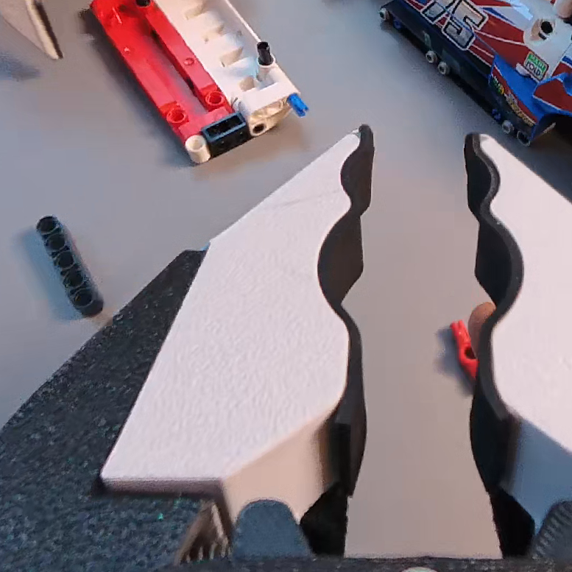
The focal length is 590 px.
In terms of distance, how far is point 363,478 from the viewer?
0.193m

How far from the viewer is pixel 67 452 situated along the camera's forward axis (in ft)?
0.251

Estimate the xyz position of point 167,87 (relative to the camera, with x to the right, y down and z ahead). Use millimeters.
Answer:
(-46, -84, 253)

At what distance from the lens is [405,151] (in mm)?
232

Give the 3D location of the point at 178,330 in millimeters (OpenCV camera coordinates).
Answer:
(-13, 5, 88)

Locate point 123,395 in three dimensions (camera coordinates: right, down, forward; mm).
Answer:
(-18, 12, 81)

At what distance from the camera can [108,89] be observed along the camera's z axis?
0.848ft

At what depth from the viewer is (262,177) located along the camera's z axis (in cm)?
23.5

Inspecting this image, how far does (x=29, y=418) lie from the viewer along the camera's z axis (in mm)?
82

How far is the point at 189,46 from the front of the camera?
0.252m

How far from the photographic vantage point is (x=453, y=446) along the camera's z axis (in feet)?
0.630

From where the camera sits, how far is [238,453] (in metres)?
0.072
